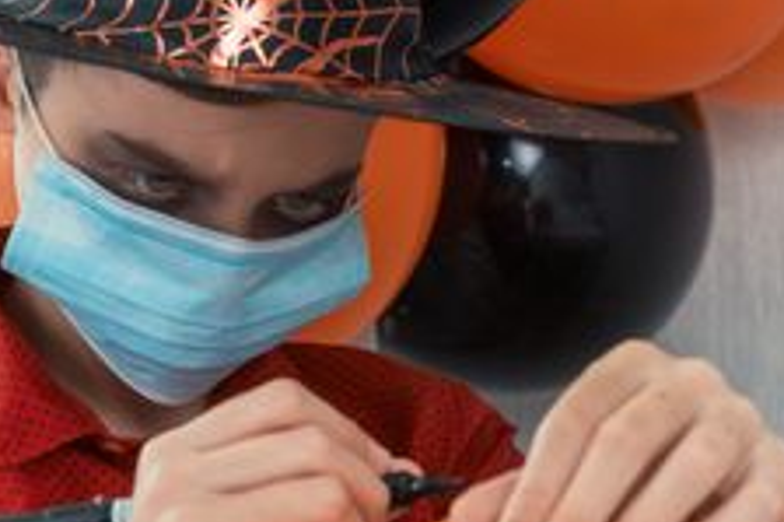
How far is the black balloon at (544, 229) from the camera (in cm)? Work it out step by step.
Endpoints: (378, 346), (696, 107)
True size ≈ 28.2 cm
Apparent size = sqrt((696 - 378)^2 + (346 - 107)^2) = 398 px
Focal length ≈ 2640 px
Distance from the camera = focal length * true size / apparent size = 2640 * 28.2 / 398 = 187.1 cm
